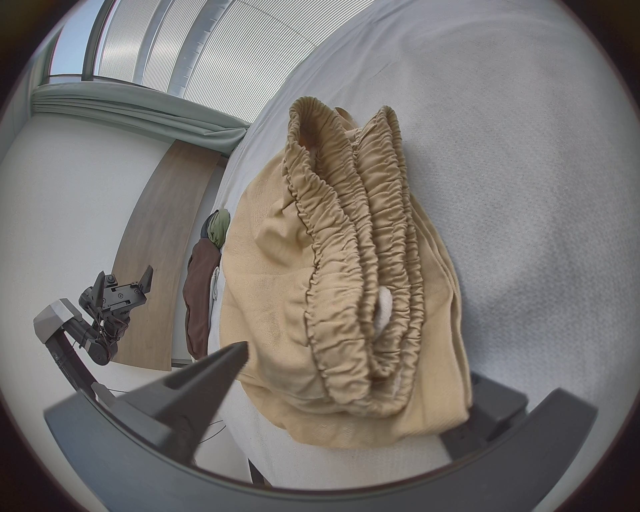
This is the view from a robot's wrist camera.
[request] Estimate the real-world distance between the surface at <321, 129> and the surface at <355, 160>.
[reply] 1.1 inches
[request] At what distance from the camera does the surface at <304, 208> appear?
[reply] 3.6 inches
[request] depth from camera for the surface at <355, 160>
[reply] 3.4 inches
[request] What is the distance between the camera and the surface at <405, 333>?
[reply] 2.5 inches
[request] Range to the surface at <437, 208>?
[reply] 2.8 inches
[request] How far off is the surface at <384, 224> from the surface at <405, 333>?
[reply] 1.9 inches
